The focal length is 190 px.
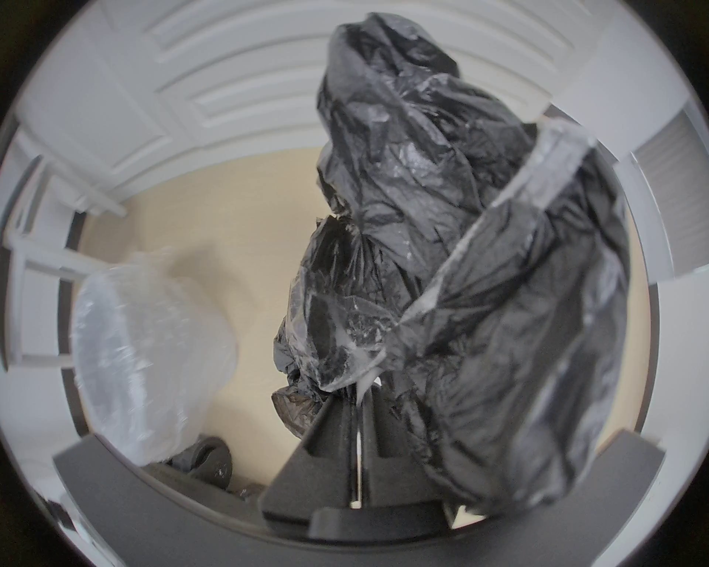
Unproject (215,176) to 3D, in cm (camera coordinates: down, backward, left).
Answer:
(-28.0, -39.0, 36.0)

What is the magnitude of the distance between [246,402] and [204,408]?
116 mm

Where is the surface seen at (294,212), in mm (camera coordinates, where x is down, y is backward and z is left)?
(-151, -377, 126)

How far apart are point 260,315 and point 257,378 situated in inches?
4.82

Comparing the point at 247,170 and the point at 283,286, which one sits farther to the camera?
the point at 247,170

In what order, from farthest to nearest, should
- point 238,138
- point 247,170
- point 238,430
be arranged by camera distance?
point 247,170, point 238,138, point 238,430

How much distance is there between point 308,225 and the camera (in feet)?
1.223

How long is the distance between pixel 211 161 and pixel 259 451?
70.5 cm

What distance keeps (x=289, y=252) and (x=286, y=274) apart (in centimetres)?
4.3

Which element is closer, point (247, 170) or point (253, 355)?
point (253, 355)

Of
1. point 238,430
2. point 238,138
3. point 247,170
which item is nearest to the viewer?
point 238,430

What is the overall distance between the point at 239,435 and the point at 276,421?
100mm

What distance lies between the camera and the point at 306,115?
30.8cm

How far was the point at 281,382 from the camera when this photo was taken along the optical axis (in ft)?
1.058

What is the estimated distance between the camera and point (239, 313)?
1.113ft

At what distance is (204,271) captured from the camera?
351 millimetres

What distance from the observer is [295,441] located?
0.995 feet

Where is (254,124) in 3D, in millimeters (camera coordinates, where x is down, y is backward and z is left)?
(-341, -306, 212)

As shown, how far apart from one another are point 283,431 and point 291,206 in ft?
1.499

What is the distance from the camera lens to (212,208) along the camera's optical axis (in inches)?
14.74

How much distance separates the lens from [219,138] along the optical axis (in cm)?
31.7

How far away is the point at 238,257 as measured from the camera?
1.173 feet
